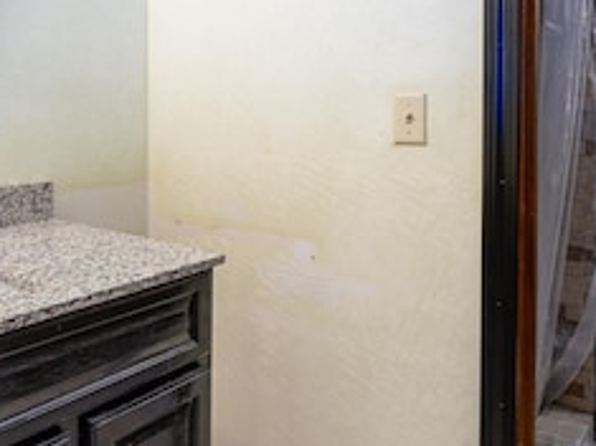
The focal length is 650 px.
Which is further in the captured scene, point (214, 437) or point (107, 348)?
point (214, 437)

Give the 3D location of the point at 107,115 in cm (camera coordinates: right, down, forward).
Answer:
(-58, -32, 188)

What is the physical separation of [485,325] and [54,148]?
114 centimetres

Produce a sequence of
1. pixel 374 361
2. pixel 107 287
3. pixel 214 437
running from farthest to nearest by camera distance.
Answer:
1. pixel 214 437
2. pixel 374 361
3. pixel 107 287

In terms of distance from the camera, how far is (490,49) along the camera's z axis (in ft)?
4.85

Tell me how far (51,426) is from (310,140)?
98cm

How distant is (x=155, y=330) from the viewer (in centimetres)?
130

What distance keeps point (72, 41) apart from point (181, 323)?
888 millimetres

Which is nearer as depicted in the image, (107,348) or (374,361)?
(107,348)

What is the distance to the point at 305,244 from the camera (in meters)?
1.81

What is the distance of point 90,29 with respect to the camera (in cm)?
177

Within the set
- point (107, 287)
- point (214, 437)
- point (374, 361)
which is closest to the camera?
point (107, 287)

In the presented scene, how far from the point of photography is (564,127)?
2234 millimetres

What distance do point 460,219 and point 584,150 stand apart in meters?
1.06

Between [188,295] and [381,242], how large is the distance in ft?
1.76

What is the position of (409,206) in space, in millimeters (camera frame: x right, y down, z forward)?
(237, -49, 1648)

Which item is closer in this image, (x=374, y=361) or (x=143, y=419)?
(x=143, y=419)

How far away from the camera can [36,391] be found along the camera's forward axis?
1.05m

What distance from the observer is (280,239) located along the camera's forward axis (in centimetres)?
185

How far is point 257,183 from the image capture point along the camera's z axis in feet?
6.11

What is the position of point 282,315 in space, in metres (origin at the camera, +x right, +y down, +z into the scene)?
(-0.06, 0.24, 1.87)

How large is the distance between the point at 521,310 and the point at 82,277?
3.02ft

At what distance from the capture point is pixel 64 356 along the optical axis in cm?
110
